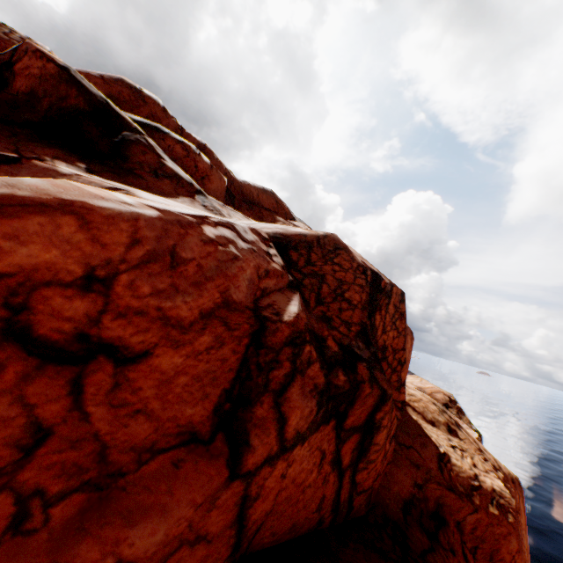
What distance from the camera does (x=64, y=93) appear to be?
36.2 feet

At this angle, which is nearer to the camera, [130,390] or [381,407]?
[130,390]

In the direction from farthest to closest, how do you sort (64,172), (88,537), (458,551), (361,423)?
1. (458,551)
2. (64,172)
3. (361,423)
4. (88,537)

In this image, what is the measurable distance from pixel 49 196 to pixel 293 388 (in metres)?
5.18

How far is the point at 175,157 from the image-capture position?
1574 centimetres

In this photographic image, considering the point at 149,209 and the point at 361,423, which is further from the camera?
the point at 361,423

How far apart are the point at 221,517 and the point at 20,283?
464cm

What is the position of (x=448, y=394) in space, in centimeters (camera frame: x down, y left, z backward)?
(1315, -1939, -3275)

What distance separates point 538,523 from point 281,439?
57956mm

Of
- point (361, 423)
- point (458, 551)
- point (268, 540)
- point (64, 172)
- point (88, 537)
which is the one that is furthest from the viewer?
point (458, 551)

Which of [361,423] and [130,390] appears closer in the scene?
[130,390]

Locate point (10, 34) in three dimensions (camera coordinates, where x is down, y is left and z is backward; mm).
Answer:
(-13929, 15320, -15891)

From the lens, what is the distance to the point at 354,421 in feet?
23.5

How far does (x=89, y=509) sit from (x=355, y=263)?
8.41 m

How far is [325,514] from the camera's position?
23.1ft

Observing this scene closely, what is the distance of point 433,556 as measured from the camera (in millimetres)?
8312

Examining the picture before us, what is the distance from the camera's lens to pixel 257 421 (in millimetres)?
5383

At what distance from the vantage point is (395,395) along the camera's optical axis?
11023mm

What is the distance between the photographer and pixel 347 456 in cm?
739

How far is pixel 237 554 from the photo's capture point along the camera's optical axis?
5.08m

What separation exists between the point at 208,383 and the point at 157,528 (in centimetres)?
207

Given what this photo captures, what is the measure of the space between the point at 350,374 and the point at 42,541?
5.86 m

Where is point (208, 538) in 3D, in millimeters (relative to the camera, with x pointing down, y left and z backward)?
(4170, 1176, -4562)
